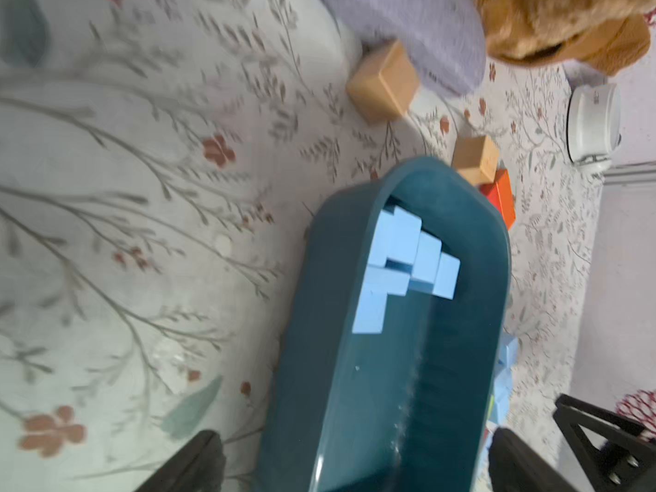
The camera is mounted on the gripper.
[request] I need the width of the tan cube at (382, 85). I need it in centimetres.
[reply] It's about 4.1 cm across.
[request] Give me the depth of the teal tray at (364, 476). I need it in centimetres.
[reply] It's 23.0 cm away.
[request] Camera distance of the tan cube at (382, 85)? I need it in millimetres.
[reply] That's 182 mm.
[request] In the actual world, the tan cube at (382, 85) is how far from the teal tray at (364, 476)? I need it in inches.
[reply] My estimate is 9.8 in.
